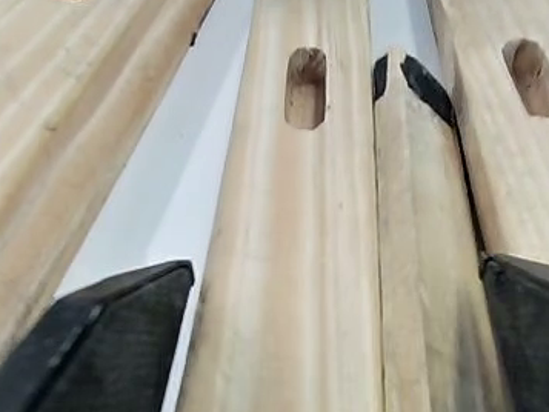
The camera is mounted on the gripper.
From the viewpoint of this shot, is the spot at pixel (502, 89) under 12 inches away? Yes
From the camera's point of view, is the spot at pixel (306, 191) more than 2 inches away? Yes
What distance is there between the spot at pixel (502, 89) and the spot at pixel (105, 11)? Close to 5.0 inches.
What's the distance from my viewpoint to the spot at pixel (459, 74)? Looks like 5.6 inches.
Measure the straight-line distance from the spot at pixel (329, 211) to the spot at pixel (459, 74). That's roughly 2.6 inches.
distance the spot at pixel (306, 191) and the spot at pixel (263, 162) 0.6 inches or so.
